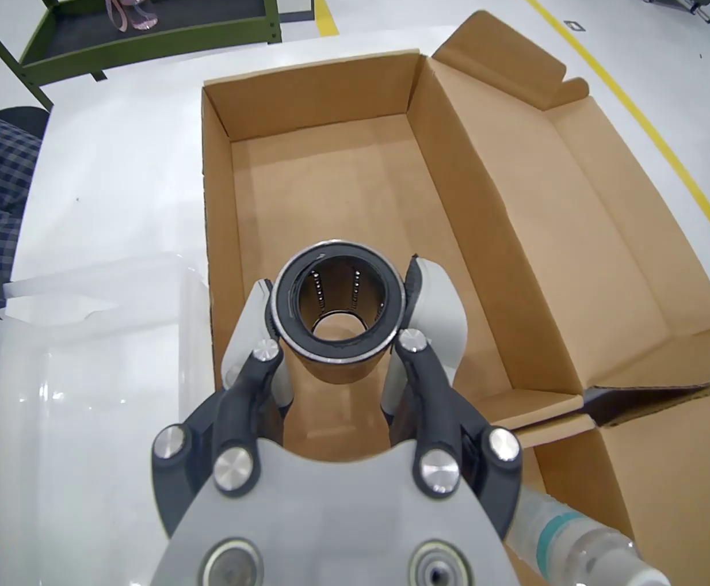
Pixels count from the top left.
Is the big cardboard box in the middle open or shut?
Open
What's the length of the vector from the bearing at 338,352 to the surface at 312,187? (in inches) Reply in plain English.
Estimated: 8.7 inches.
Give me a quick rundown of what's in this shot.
A two-finger gripper is holding a cylindrical metal bearing above an open cardboard box on a white table, with a clear plastic bin to the left and a bottle at the lower right.
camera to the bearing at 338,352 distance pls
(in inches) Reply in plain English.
Estimated at 3.8 inches.
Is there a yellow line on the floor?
Yes, there's a yellow line on the floor at the upper right.
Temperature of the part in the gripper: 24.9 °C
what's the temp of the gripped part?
24.9 °C
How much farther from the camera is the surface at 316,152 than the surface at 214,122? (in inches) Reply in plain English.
Something like 1.7 inches.
